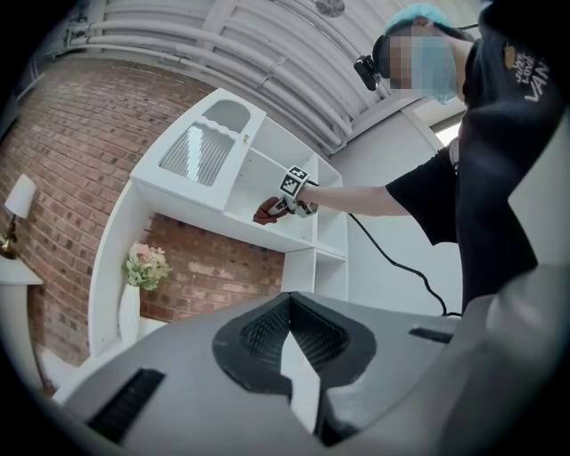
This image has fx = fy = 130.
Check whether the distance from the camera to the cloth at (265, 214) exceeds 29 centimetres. yes
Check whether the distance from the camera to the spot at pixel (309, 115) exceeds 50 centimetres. yes
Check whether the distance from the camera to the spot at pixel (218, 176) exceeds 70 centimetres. no
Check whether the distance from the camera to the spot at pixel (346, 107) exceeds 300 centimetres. no
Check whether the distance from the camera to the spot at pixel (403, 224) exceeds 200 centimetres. no
